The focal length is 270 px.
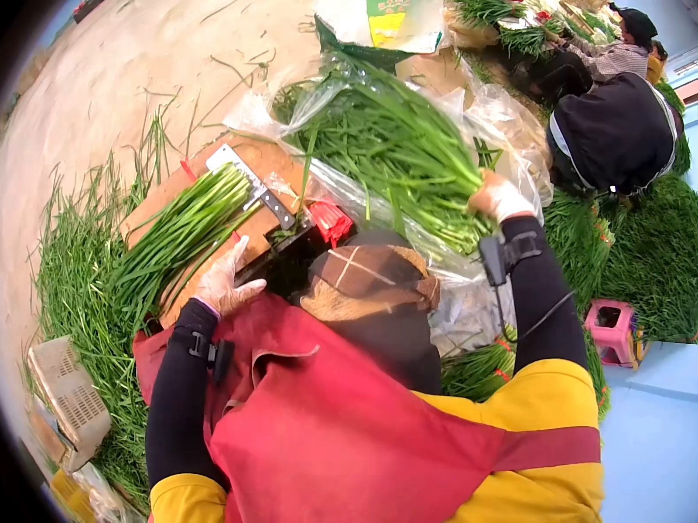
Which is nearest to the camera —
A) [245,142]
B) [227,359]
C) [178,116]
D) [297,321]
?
[227,359]

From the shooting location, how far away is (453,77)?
974 millimetres

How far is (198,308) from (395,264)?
1.015 ft

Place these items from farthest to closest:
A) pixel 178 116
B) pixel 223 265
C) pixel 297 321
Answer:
1. pixel 178 116
2. pixel 297 321
3. pixel 223 265

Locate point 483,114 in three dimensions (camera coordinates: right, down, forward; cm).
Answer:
(51.4, -59.2, 84.7)

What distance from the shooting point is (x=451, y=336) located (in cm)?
88.2

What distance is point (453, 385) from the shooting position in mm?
812

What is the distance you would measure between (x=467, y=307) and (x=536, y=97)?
4.173 ft

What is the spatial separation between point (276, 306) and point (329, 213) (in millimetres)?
246

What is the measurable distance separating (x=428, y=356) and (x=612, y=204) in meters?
1.514

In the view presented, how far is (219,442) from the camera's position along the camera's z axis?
0.712ft

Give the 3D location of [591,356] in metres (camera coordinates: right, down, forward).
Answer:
(1.043, 0.430, 0.754)

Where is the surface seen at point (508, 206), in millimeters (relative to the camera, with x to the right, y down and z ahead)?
(233, -82, 340)

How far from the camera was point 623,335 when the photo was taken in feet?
2.258

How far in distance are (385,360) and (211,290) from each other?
302 mm

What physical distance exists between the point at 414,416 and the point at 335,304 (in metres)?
0.228

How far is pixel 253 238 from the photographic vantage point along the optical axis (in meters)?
0.547

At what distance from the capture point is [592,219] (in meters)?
0.904

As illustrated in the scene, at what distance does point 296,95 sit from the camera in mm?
538

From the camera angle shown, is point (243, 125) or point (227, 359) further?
point (243, 125)

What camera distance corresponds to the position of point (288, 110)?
21.72 inches

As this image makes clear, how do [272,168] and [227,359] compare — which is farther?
[272,168]

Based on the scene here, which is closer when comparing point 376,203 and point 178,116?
point 376,203
